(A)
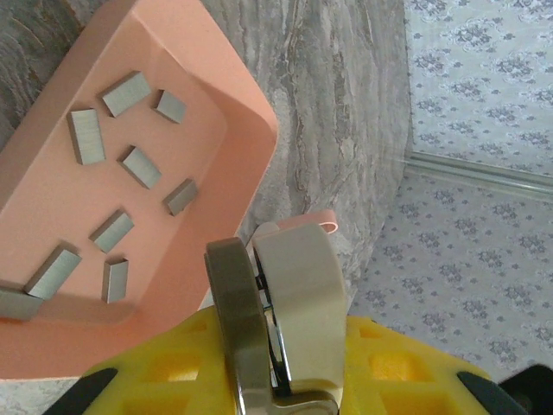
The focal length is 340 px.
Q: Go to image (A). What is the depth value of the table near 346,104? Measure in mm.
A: 429 millimetres.
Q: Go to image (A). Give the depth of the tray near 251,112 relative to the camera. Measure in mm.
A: Roughly 237 millimetres.
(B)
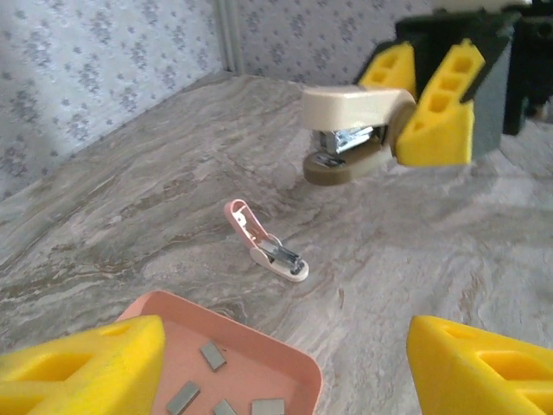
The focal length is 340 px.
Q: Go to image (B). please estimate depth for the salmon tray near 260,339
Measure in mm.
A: Roughly 277 millimetres from the viewpoint.
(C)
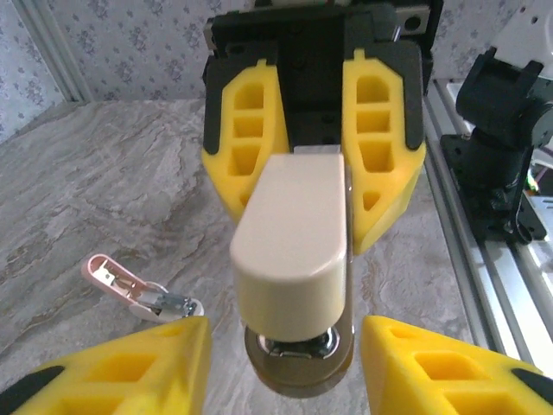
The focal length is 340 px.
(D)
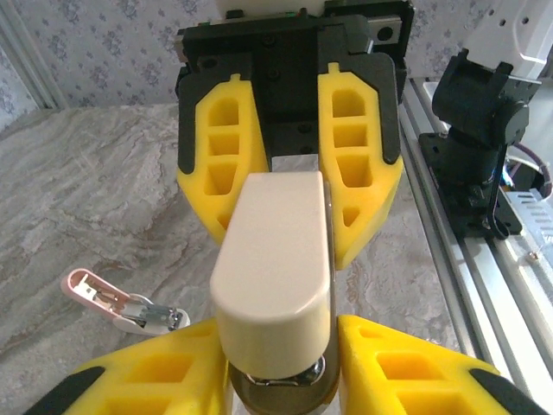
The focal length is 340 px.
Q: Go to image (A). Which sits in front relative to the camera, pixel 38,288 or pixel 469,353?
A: Pixel 38,288, I think.
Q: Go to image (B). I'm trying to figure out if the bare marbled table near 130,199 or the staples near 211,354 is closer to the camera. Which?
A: It's the staples.
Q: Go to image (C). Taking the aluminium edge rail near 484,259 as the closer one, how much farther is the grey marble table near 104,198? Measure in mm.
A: by 120 millimetres
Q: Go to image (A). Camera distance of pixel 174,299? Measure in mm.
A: Close to 226 millimetres.
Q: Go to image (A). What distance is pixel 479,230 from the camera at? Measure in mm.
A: 762 millimetres or so.
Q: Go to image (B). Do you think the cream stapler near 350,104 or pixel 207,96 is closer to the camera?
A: The cream stapler near 350,104 is closest.
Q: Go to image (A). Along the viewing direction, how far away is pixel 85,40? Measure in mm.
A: 146 millimetres, roughly.
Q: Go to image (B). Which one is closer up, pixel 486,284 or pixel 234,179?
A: It looks like pixel 486,284 is nearer.
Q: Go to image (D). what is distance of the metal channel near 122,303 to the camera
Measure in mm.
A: 313 millimetres, roughly.
